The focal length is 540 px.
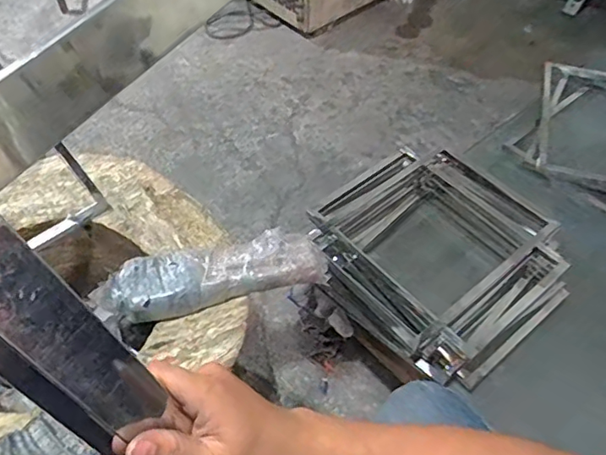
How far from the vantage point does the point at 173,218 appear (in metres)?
0.877

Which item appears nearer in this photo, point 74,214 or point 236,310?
point 236,310

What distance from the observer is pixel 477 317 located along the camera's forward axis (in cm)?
92.4

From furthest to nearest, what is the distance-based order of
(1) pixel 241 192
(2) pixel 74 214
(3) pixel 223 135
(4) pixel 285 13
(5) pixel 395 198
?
(4) pixel 285 13 → (3) pixel 223 135 → (1) pixel 241 192 → (5) pixel 395 198 → (2) pixel 74 214

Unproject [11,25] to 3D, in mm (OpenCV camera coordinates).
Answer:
(-1010, -698, 1832)

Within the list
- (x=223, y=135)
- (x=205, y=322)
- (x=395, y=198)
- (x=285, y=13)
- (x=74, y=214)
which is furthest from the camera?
(x=285, y=13)

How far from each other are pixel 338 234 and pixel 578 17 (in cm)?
144.4

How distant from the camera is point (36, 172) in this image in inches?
34.93

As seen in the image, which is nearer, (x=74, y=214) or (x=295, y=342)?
(x=74, y=214)

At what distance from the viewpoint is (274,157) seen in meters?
1.447

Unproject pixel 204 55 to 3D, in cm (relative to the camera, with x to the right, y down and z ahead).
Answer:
(-31.2, -54.7, 170.4)

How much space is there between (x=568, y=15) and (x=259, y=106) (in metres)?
1.131

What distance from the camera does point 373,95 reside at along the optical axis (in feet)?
5.305

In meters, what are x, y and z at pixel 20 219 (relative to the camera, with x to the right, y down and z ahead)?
(-0.440, -0.013, 0.826)

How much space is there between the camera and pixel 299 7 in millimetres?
1706

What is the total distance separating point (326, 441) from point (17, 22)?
1.971 m

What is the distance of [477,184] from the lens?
1011 millimetres

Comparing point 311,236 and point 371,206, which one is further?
point 371,206

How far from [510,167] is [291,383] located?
635 mm

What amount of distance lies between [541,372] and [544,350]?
0.161ft

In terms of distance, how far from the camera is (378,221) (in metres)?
1.067

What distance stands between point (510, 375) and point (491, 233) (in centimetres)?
25.2

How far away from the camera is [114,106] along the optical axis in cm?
159.3
